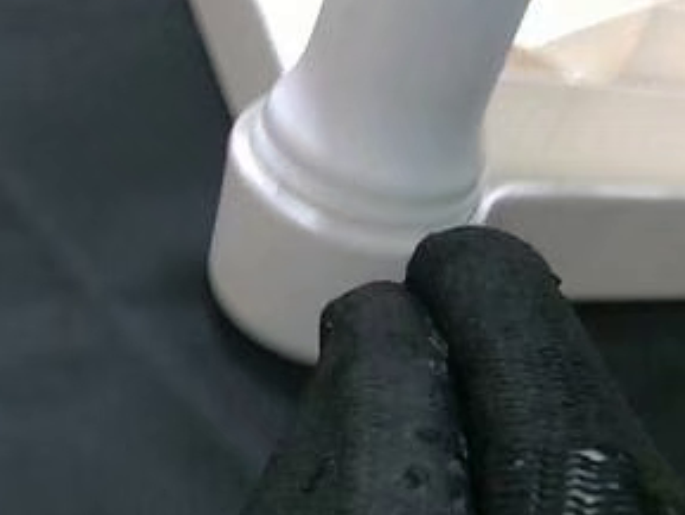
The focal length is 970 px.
Find the depth of the spot at pixel <164, 191>. Answer in cm. -> ~22.5 cm
Hey, which is nearer the camera, the spot at pixel <24, 124> or the spot at pixel <558, 468>? -> the spot at pixel <558, 468>
how far is the spot at pixel <74, 364> from the spot at pixel <148, 72> in real life
Answer in cm. -> ~10.9 cm
what is the distance from camera to the spot at pixel <148, 72> minus the distance to the spot at pixel <74, 364>
Answer in cm. -> ~8.3 cm
What's the z-distance of the spot at pixel <465, 347> from the camera in cm? -> ~7.4 cm
At what distance from the camera does the spot at pixel <318, 229> appear in cm? -> ~17.8 cm
